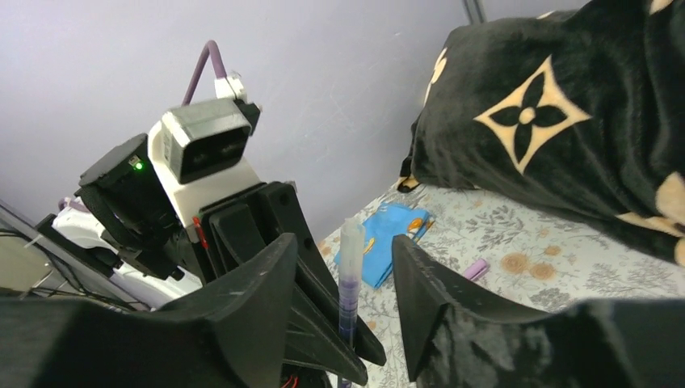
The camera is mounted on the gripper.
<question>Suppose a depth sensor's output is colored so far things are bright and near things are dark. Which of the lilac cap near (476,270) or the lilac pen near (353,255) shows up brighter?
[A] the lilac pen
[B] the lilac cap</question>
<answer>B</answer>
<question>If the camera pans right, will the lilac cap near (476,270) drift toward the middle of the frame?
[A] no
[B] yes</question>
<answer>B</answer>
<question>Someone behind the camera has a finger on the lilac cap near (476,270). Should I tell them to slide it left or right to reach the lilac pen near (353,255)?
[A] left
[B] right</question>
<answer>A</answer>
